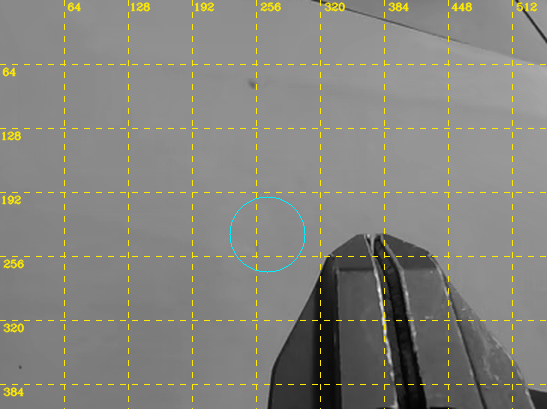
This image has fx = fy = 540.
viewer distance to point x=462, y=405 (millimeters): 58
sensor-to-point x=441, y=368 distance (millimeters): 62
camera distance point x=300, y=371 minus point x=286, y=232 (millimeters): -119
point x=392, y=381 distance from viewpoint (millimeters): 61
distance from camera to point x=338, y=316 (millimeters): 69
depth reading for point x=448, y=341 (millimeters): 66
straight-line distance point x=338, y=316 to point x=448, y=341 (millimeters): 14
